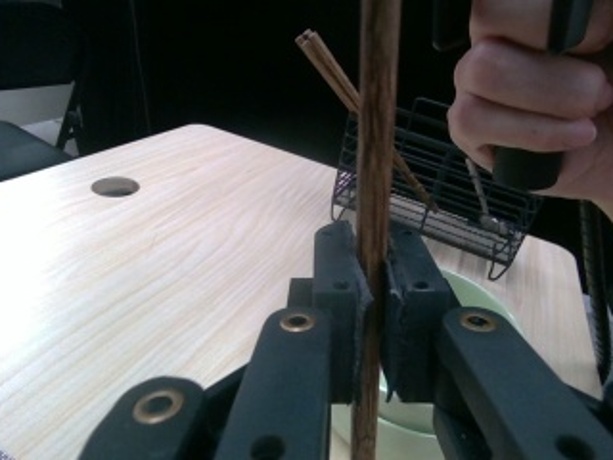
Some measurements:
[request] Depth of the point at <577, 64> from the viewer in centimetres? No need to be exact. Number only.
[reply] 12
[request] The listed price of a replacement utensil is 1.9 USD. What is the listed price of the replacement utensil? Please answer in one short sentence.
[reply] The listed price of the replacement utensil is 1.9 USD.
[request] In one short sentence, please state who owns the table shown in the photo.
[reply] The owner of the table cannot be determined from the photo.
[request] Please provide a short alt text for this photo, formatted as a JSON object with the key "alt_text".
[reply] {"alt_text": "A dark gripper holding a brown wooden stick upright above a light wooden table, with a black wire rack behind it."}
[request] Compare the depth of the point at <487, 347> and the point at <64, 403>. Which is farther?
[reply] point at <64, 403>
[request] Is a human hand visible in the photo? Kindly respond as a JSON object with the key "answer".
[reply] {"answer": "yes"}
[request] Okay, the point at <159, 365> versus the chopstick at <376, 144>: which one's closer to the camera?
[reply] chopstick at <376, 144>
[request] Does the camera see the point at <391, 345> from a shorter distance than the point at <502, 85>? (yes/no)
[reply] yes
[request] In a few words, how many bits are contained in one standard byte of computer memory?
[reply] Eight bits.
